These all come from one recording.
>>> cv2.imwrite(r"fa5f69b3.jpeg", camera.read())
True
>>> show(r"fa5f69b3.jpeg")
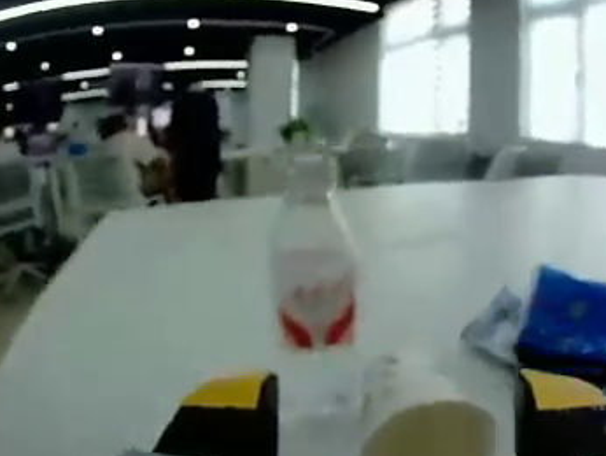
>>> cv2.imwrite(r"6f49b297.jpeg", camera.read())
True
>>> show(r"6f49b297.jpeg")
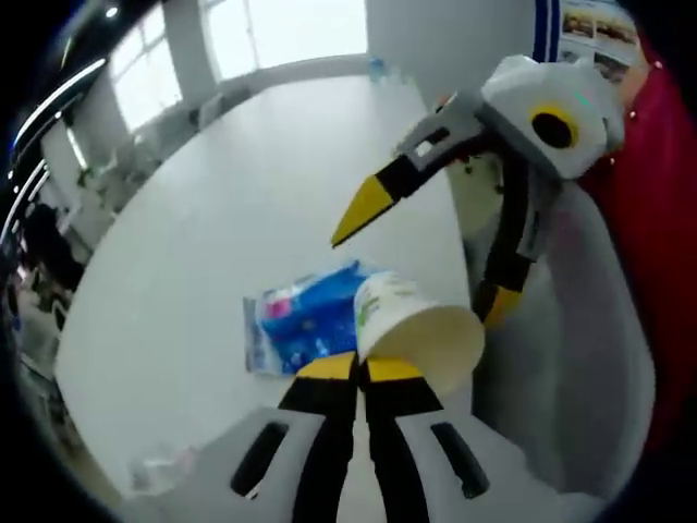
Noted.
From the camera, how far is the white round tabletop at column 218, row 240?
Maybe 0.392 metres.

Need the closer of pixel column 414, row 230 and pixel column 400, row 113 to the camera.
Looks like pixel column 414, row 230.

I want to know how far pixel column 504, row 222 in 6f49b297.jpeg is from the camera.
0.129 metres.

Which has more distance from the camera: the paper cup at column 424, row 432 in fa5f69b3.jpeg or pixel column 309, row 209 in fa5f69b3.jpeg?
My answer is pixel column 309, row 209 in fa5f69b3.jpeg.

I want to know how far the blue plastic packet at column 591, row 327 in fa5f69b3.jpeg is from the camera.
I'd estimate 0.223 metres.

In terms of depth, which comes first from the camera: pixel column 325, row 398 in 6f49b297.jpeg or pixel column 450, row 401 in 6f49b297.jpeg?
Should be pixel column 325, row 398 in 6f49b297.jpeg.

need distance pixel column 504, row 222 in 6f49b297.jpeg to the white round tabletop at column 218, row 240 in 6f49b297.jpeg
Estimated: 0.453 metres.

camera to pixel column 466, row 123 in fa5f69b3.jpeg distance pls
I'd estimate 3.254 metres.

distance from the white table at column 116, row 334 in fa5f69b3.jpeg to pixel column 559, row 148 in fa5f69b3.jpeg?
Looks like 2.974 metres.

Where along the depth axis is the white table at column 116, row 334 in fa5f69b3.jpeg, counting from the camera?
It's roughly 0.356 metres from the lens.

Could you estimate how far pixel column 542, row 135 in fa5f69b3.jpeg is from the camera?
That's 2.474 metres.

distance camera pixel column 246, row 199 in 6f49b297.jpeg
Estimated at 0.461 metres.

